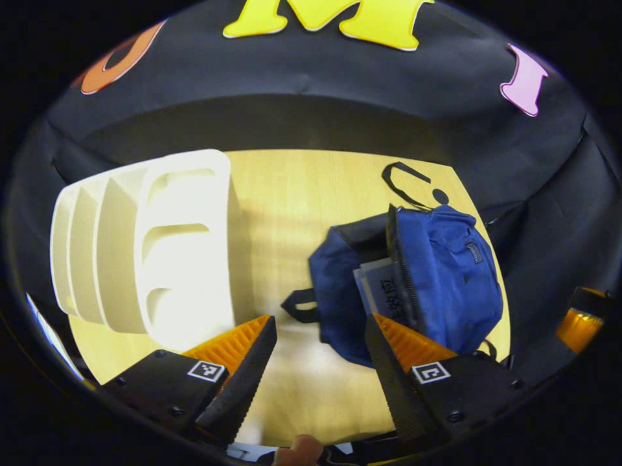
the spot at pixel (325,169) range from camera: 46.3 cm.
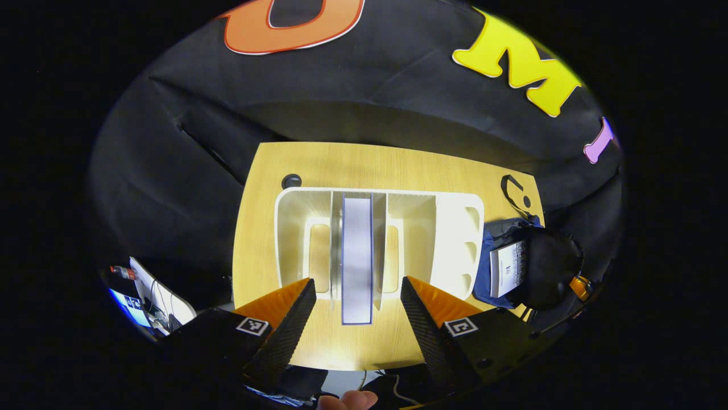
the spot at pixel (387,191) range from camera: 25.3 cm.
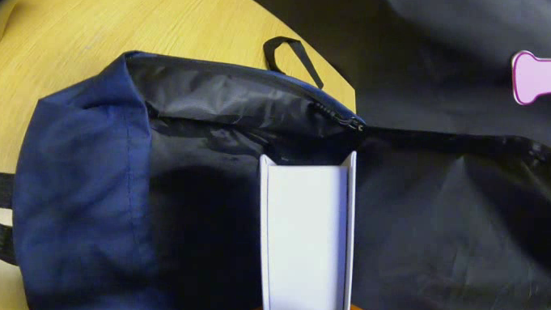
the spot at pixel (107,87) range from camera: 13.5 cm.
